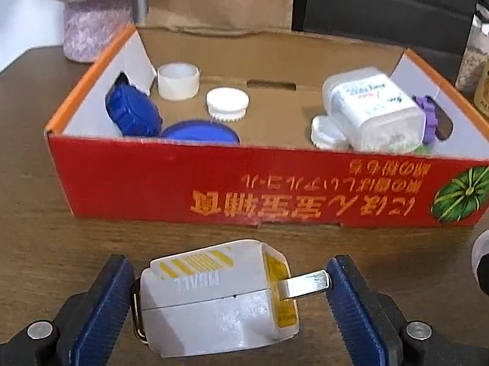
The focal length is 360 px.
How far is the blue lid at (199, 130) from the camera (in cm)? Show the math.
Physical size ≈ 5.9 cm
Edges: (165, 129), (236, 133)
Size in pixels = √((236 − 165)² + (133 − 129)²) = 71 px
Distance = focal length × physical size / size in pixels = 360 × 5.9 / 71 = 29.9 cm
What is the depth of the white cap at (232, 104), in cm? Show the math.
Physical size ≈ 3.9 cm
Edges: (207, 104), (248, 104)
Size in pixels = 248 − 207 = 41 px
Distance = focal length × physical size / size in pixels = 360 × 3.9 / 41 = 34.2 cm
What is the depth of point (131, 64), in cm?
33.3
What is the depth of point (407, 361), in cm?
6.3
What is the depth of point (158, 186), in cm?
20.9
